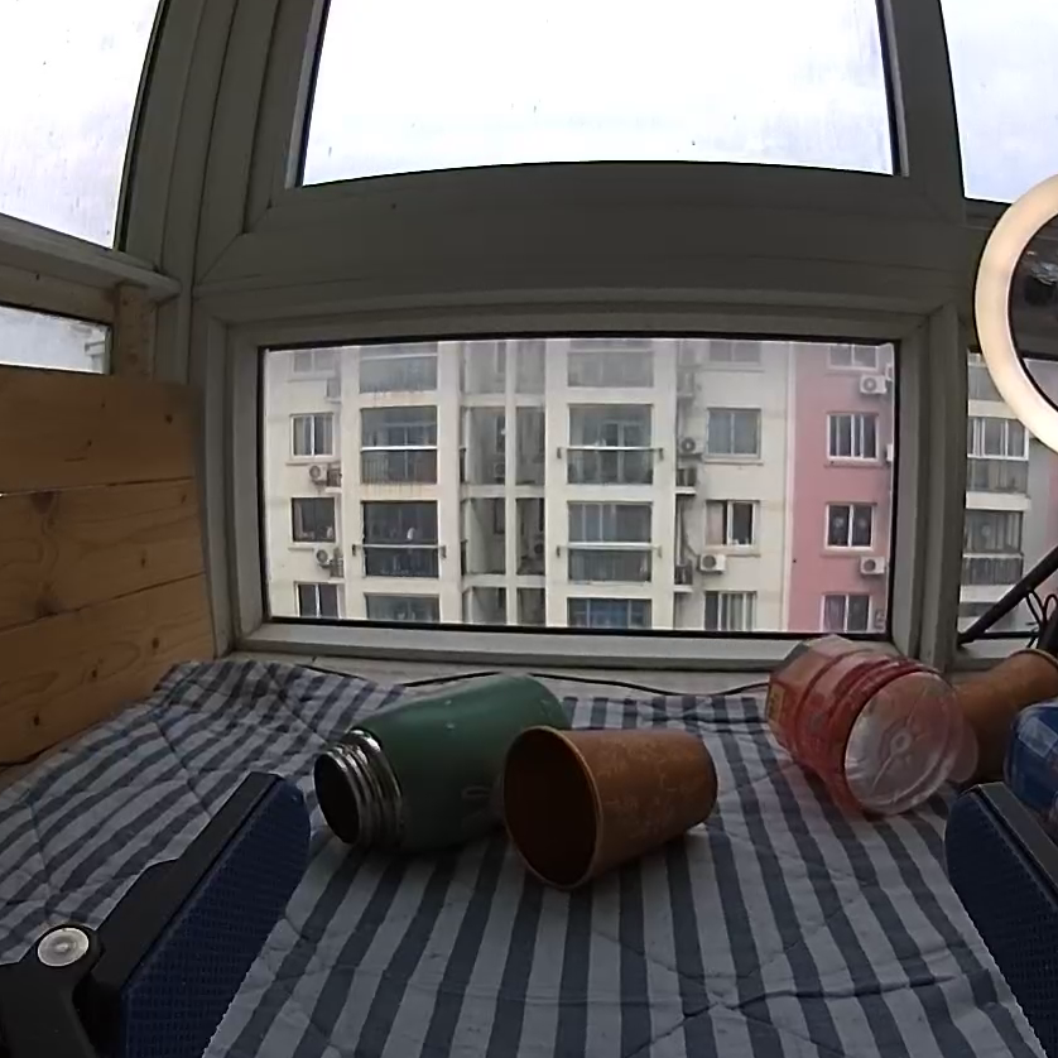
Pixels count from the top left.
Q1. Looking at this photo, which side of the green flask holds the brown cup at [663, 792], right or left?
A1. right

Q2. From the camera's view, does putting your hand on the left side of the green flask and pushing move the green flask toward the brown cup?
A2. yes

